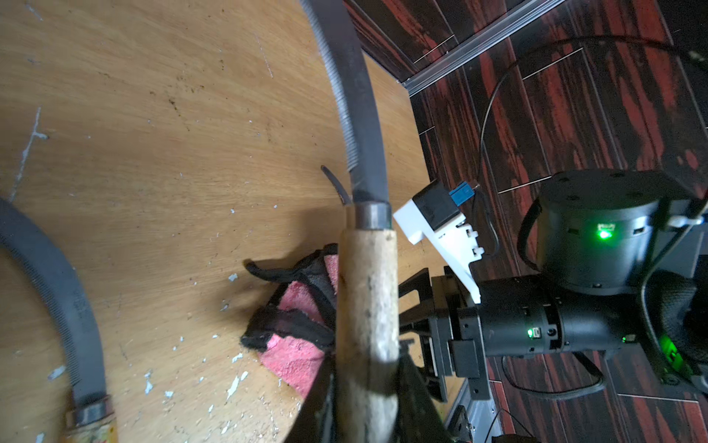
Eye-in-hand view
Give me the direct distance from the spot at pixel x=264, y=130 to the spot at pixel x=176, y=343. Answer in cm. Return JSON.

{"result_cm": 21.0}

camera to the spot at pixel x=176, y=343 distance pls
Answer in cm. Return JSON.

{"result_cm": 17.9}

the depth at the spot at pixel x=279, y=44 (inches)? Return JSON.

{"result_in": 13.2}

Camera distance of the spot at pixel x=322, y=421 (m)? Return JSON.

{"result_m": 0.064}

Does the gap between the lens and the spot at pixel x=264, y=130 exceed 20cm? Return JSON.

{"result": true}

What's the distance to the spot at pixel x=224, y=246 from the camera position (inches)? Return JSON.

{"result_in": 8.7}

